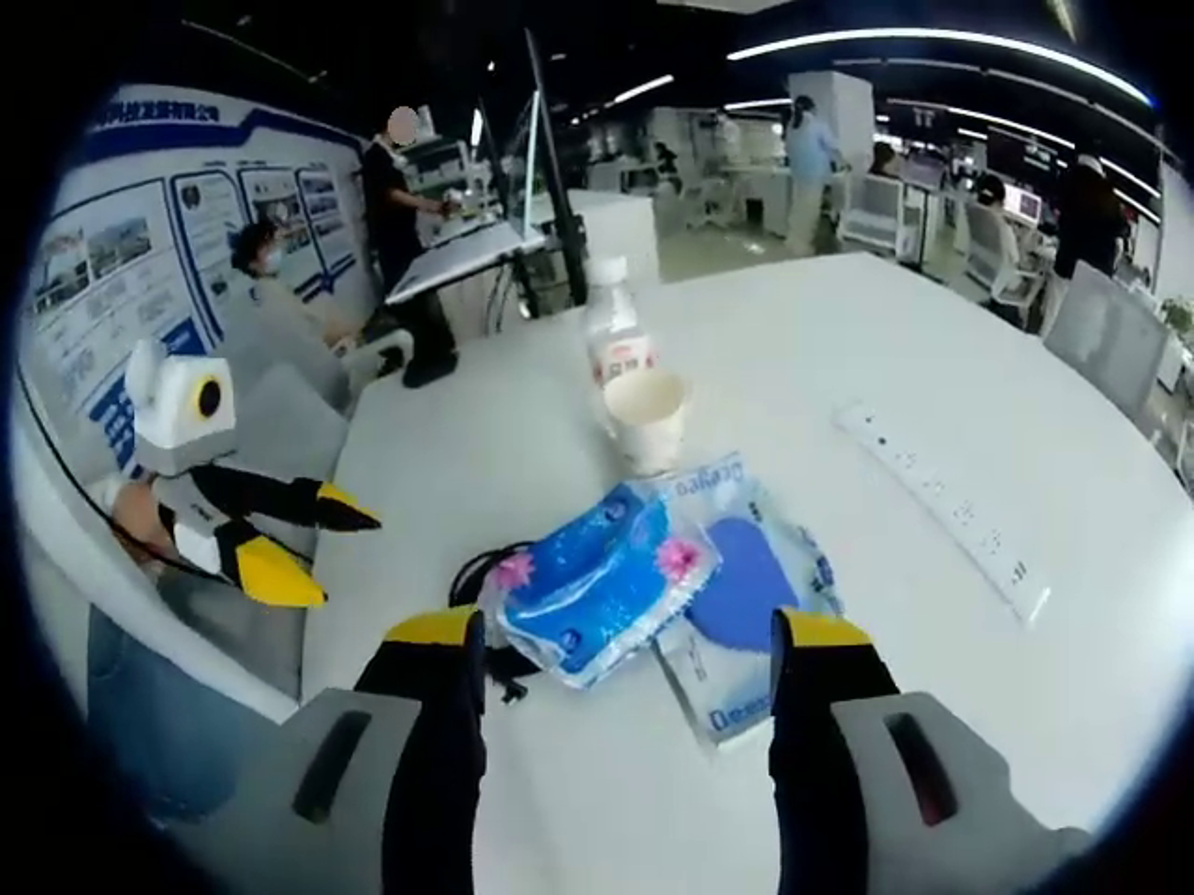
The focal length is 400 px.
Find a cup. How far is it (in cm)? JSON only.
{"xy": [644, 401], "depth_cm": 31.0}
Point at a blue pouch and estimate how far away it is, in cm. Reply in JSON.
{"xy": [590, 592], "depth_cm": 22.7}
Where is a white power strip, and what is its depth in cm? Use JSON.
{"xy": [868, 429], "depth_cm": 35.1}
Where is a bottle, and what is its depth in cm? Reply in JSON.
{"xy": [620, 345], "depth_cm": 32.1}
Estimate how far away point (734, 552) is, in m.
0.27
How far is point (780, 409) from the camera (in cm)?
39.7
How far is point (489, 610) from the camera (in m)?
0.27
